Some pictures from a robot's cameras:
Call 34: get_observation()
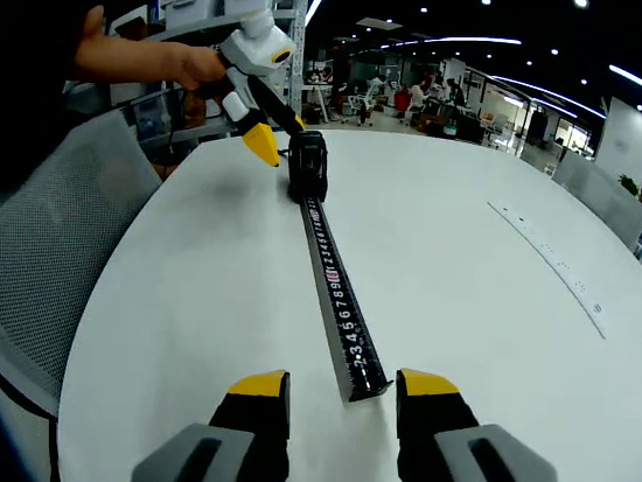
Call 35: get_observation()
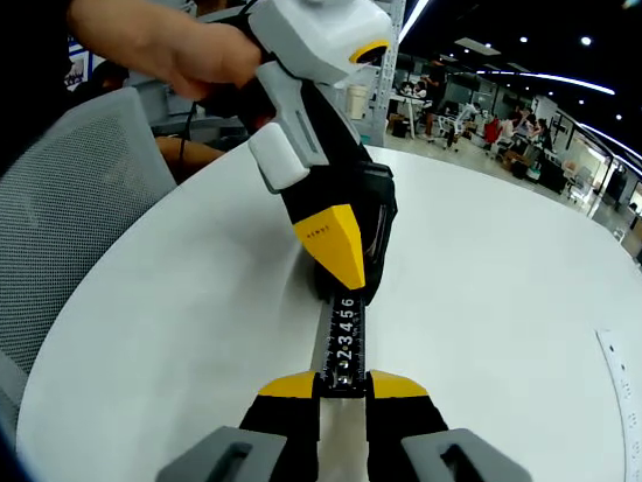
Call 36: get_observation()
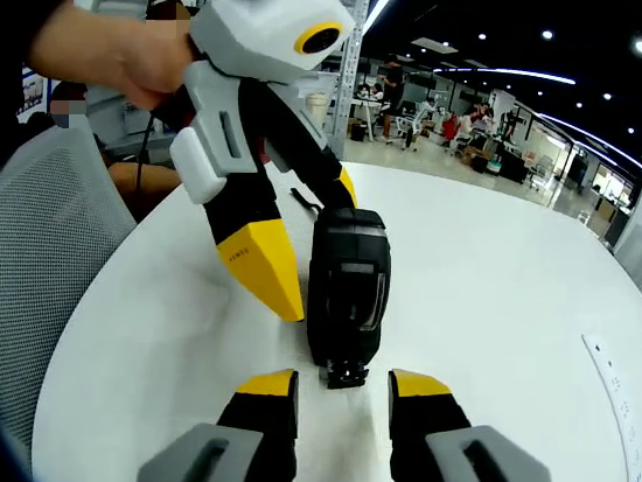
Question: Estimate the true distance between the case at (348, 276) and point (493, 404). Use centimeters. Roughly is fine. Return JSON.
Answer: {"answer_cm": 15}

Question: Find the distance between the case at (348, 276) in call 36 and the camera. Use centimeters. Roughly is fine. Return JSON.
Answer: {"answer_cm": 13}

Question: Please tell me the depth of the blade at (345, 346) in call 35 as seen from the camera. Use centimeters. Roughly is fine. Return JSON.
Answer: {"answer_cm": 13}

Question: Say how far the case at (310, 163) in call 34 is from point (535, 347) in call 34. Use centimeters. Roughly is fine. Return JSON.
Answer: {"answer_cm": 32}

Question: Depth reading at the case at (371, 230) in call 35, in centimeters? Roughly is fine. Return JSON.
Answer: {"answer_cm": 14}

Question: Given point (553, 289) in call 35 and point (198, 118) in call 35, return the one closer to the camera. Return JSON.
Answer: {"answer": "point (553, 289) in call 35"}

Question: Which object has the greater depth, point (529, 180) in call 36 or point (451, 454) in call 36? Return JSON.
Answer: {"answer": "point (529, 180) in call 36"}

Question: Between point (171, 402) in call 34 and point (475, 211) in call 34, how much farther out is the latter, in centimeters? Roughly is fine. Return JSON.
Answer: {"answer_cm": 21}

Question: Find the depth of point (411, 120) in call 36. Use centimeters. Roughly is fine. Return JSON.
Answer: {"answer_cm": 373}

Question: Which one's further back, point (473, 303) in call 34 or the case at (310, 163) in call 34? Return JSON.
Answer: {"answer": "case at (310, 163) in call 34"}

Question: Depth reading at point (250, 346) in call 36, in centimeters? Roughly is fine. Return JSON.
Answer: {"answer_cm": 16}

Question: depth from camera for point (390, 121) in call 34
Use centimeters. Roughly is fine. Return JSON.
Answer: {"answer_cm": 444}

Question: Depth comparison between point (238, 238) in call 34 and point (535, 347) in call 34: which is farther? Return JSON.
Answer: {"answer": "point (238, 238) in call 34"}

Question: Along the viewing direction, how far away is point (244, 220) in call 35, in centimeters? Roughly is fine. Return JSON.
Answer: {"answer_cm": 26}

